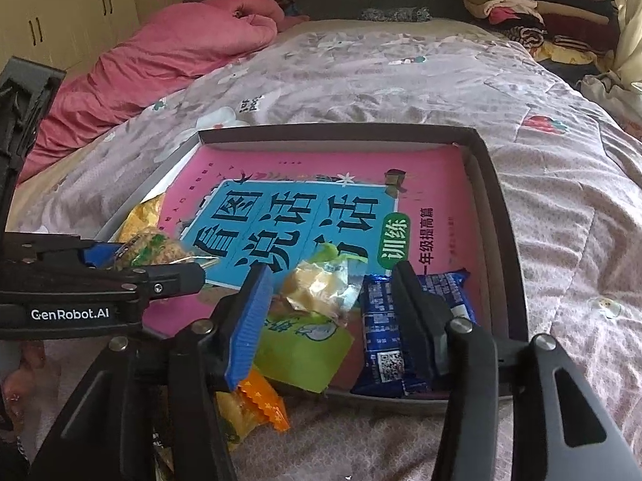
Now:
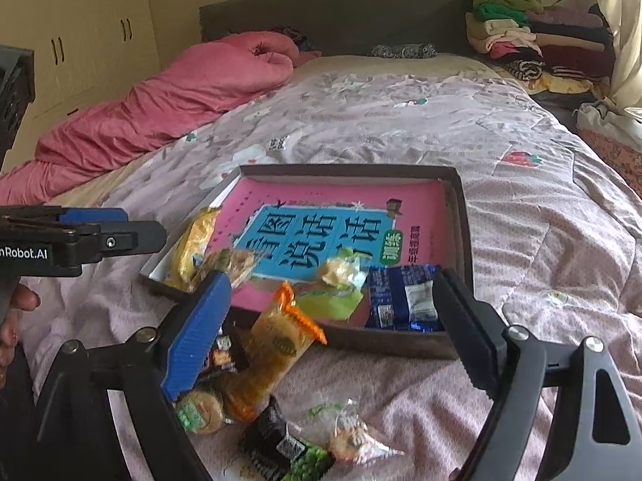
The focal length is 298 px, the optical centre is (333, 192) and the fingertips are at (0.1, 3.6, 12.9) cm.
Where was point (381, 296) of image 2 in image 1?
[382, 332]
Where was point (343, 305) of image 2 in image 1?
[320, 362]
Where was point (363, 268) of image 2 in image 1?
[354, 279]
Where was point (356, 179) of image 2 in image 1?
[344, 143]
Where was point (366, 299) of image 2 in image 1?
[359, 340]
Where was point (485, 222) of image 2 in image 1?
[518, 203]
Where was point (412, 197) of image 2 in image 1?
[419, 167]
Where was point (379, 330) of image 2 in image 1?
[377, 393]
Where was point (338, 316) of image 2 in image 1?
[310, 386]
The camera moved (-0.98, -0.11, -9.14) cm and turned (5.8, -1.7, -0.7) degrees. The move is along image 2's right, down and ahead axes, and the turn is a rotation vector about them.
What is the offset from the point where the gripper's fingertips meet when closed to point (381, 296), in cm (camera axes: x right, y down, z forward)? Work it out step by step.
Same point in image 1: (382, 332)
Lens distortion: noticeable, but triangulation still works here
Without the rotation = (382, 332) rotated by (-5.8, 1.7, 0.7) degrees = (392, 372)
Parallax in y = 372 − 296 = 76 px
Pixels from centre = 372 − 192 = 180 px
Depth = (focal length × move down − pixels from centre × move ahead) ÷ parallax = (298 × (-0.11) − 180 × (-9.14)) ÷ 76 = (-32.78 − (-1645.2)) ÷ 76 = 1612.42 ÷ 76 = 21.2 cm
Right of the camera ≈ 3.6 cm
Down from the camera ≈ 7.8 cm
From the fingertips = (right, down, depth) − fingertips = (3.6, 7.8, 21.2) − (0.1, 3.6, 12.9) = (3.5, 4.2, 8.3) cm
Would closing now pinch that exact spot? no
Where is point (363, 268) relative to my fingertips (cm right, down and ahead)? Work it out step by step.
Same point in image 1: (354, 279)
Lens distortion: small
Without the rotation = (354, 279) rotated by (-5.8, 1.7, 0.7) degrees = (363, 313)
Parallax in y = 313 − 268 = 45 px
Pixels from centre = 313 − 192 = 121 px
Depth = (focal length × move down − pixels from centre × move ahead) ÷ parallax = (298 × (-0.11) − 121 × (-9.14)) ÷ 45 = (-32.78 − (-1105.94)) ÷ 45 = 1073.16 ÷ 45 = 23.8 cm
Right of the camera ≈ 2.5 cm
Down from the camera ≈ 6.2 cm
From the fingertips = (right, down, depth) − fingertips = (2.5, 6.2, 23.8) − (0.1, 3.6, 12.9) = (2.4, 2.6, 10.9) cm
Would closing now pinch that exact spot? no
